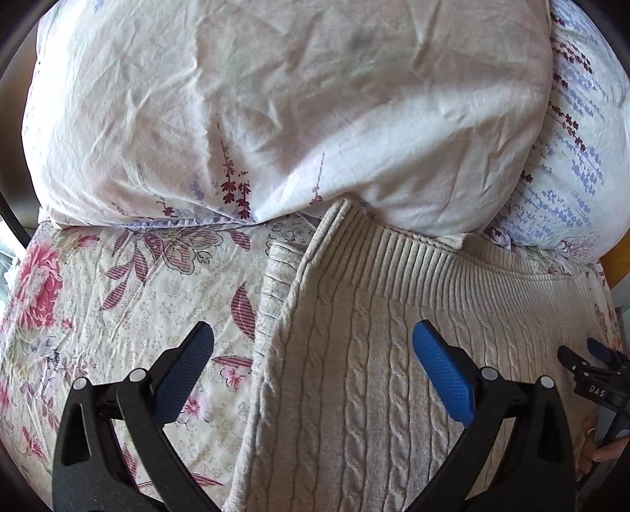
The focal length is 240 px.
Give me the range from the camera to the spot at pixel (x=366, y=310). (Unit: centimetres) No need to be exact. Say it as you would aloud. Fifteen centimetres.
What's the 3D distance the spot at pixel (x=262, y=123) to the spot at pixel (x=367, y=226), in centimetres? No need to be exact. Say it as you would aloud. Ten centimetres.
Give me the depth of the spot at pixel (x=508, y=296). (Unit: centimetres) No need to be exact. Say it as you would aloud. Nineteen centimetres.
